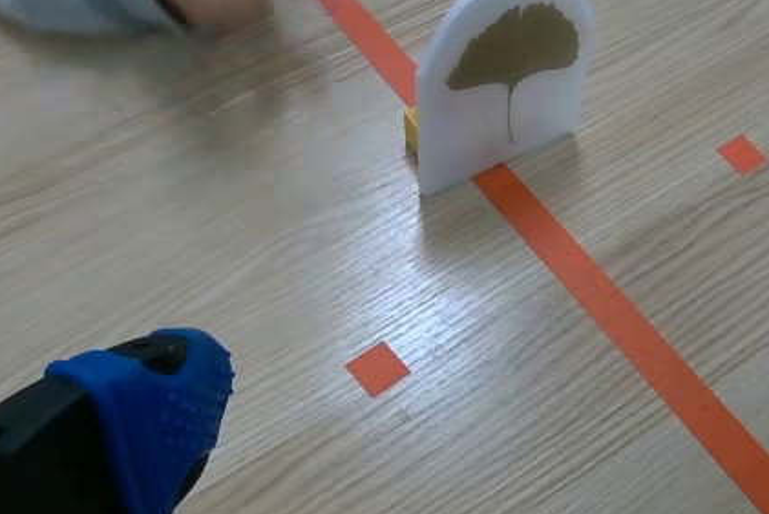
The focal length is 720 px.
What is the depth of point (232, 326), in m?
0.311
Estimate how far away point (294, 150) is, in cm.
35.2
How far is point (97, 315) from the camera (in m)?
0.313
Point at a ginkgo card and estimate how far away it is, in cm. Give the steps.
Location: (505, 70)
Edge pixels: (417, 106), (593, 26)
Span in the image = sqrt((593 - 417)^2 + (106 - 26)^2) = 193 px
True span ≈ 8.3 cm
Distance from the camera = focal length * true span / span in the image = 720 * 8.3 / 193 = 31.0 cm
